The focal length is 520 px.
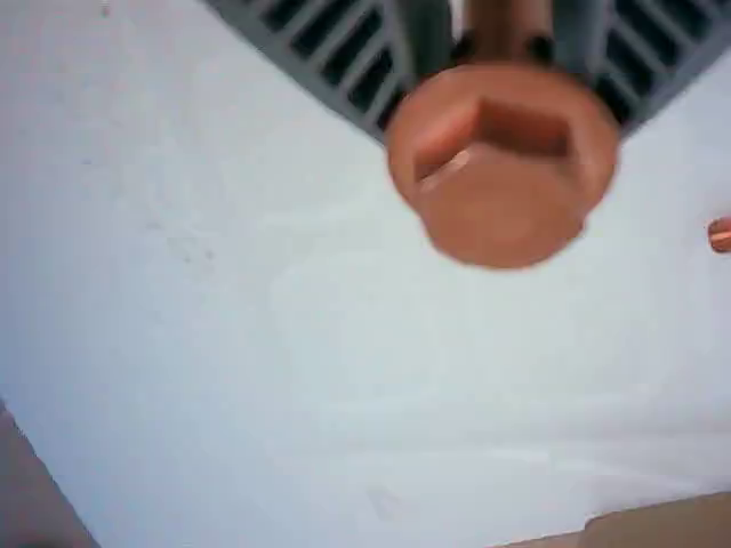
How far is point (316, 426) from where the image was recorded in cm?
24.2

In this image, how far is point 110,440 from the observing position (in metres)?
0.22

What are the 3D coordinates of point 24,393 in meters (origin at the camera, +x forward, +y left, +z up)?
(0.216, 0.136, -0.052)

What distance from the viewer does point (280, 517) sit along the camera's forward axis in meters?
0.23

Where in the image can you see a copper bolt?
[503, 160]

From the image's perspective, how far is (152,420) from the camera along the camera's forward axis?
9.01 inches

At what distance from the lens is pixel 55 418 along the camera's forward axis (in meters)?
0.22

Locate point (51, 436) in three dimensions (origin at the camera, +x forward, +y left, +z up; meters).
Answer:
(0.216, 0.125, -0.070)

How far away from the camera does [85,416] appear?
222 millimetres

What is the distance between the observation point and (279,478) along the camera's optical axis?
0.24 metres

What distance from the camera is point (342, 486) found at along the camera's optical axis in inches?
9.57
